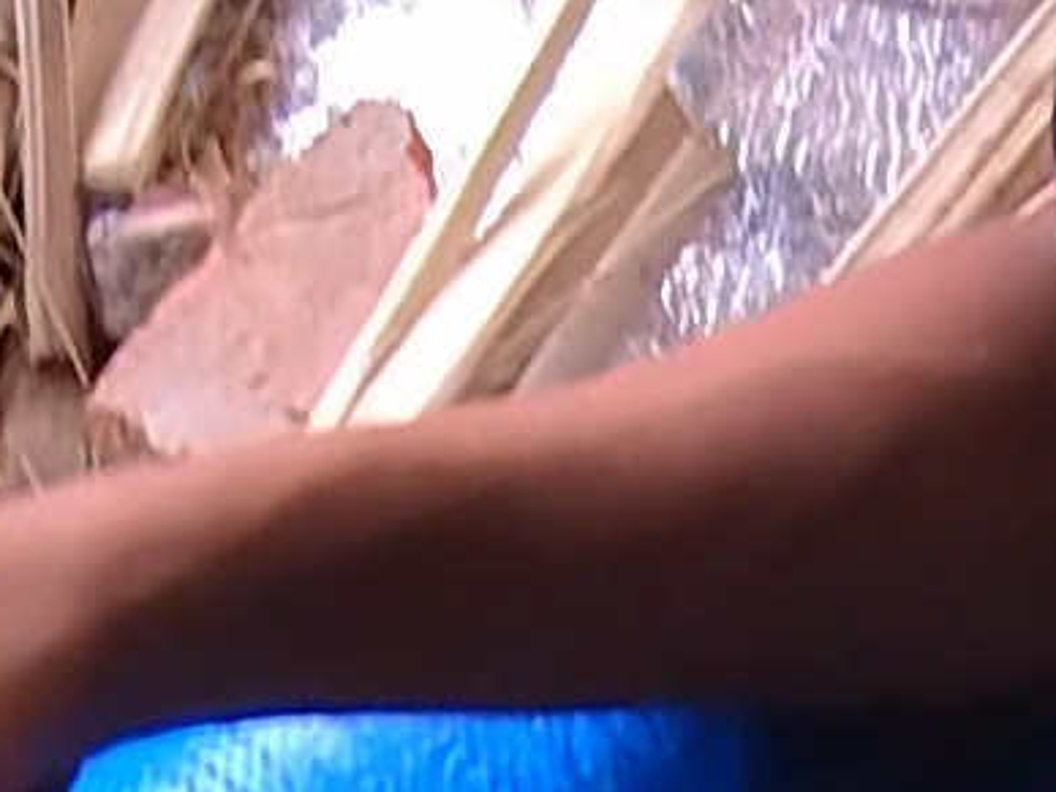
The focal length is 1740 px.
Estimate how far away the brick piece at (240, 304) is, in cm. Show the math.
Opposite edges: (405, 111), (103, 464)
Actual size ≈ 15.6 cm
Apparent size = √((405 - 103)² + (464 - 111)²) = 465 px
Depth = focal length · actual size / apparent size = 1740 · 15.6 / 465 = 58.4 cm
